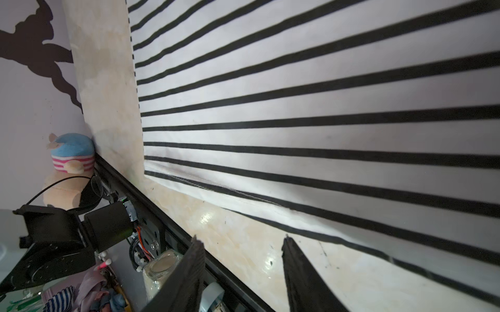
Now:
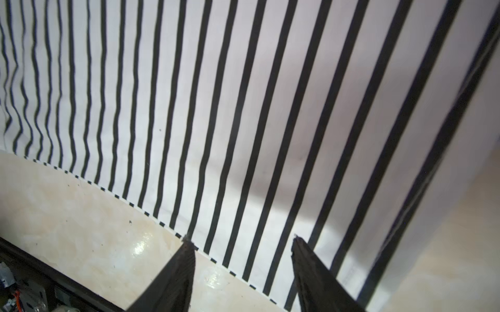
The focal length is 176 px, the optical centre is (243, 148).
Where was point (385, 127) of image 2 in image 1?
out of view
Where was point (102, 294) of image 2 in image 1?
[209, 249]
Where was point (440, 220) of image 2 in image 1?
out of view
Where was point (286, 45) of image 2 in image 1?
out of view
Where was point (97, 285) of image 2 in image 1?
[204, 238]
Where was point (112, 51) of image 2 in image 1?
out of view
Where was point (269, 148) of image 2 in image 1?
out of view
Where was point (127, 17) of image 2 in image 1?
out of view
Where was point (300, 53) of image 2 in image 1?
out of view
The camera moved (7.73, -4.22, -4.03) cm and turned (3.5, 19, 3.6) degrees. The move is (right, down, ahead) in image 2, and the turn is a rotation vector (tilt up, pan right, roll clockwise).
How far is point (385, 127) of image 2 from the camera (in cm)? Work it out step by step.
Same point in image 1: out of view, so can't triangulate
Depth ≈ 10.0 cm
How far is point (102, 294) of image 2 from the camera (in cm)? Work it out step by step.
Same point in image 1: (209, 249)
Lens distortion: small, but non-square pixels can throw off triangulation
Depth ≈ 21.8 cm
